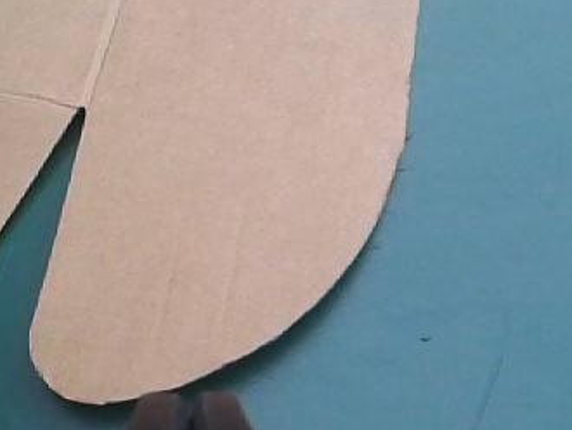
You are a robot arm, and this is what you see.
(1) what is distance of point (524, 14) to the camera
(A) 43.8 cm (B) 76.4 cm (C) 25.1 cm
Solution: (C) 25.1 cm
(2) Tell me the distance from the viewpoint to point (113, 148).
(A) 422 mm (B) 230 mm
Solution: (B) 230 mm
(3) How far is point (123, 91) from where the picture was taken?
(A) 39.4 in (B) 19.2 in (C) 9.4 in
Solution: (C) 9.4 in
